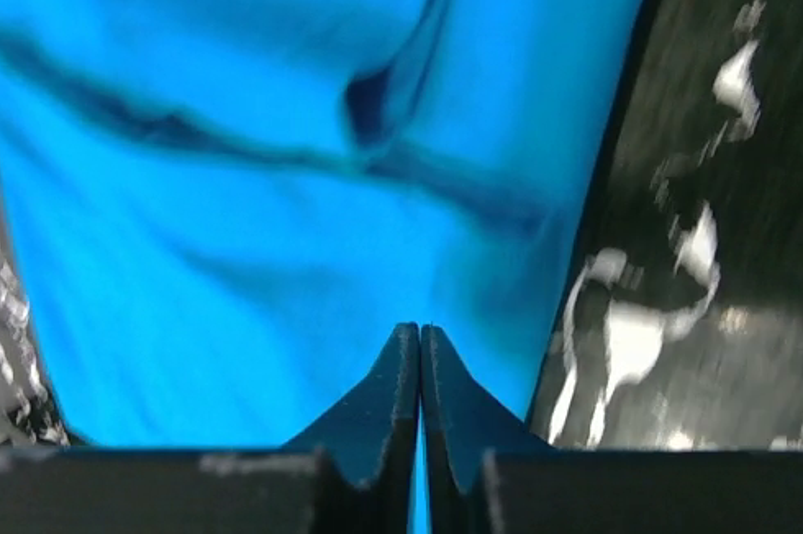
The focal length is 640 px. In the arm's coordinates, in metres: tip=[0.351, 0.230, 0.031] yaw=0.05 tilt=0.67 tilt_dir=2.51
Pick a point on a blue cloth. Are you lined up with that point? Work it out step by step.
Blue cloth: at (290, 97)
Going straight down, the gripper lands at: (448, 312)
Offset right in the image ≈ -0.040 m
Offset up in the image ≈ 0.050 m
Image right, in the arm's axes = (cos(yaw), sin(yaw)) = (cos(0.05), sin(0.05)) = (0.999, 0.050)
Image up, in the arm's axes = (-sin(yaw), cos(yaw)) = (-0.050, 0.999)
Move = offset right · image right + offset up · image up = -0.040 · (0.999, 0.050) + 0.050 · (-0.050, 0.999) = (-0.042, 0.048) m
Goal = tip + move = (0.351, 0.230) + (-0.042, 0.048) = (0.309, 0.278) m
Distance to move = √((-0.042)² + 0.048²) = 0.064 m
Lined up (within 0.02 m)? 0.064 ≥ 0.02, so no
